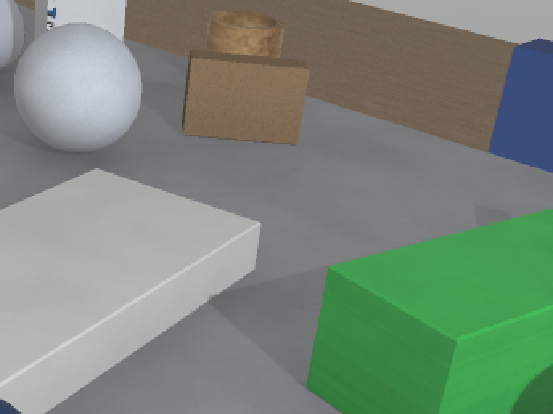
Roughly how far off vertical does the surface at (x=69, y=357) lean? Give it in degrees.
0

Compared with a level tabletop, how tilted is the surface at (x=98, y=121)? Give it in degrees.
78

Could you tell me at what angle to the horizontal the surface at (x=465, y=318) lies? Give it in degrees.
0

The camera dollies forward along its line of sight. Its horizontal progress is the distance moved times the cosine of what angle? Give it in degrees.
22

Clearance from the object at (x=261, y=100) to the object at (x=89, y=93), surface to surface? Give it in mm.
38

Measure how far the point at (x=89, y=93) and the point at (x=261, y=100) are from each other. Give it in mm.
120

